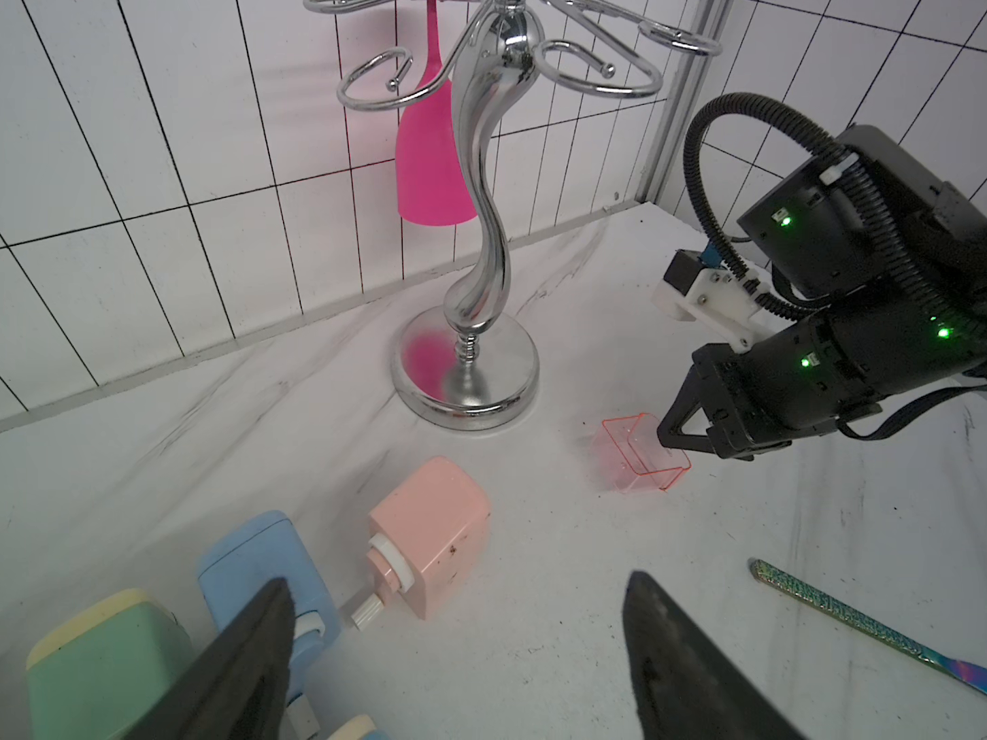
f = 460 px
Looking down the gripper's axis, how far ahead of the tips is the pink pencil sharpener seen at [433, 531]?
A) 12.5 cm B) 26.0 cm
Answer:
A
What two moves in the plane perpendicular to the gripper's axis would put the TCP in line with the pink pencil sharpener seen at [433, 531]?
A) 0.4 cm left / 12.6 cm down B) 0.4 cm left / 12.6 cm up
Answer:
A
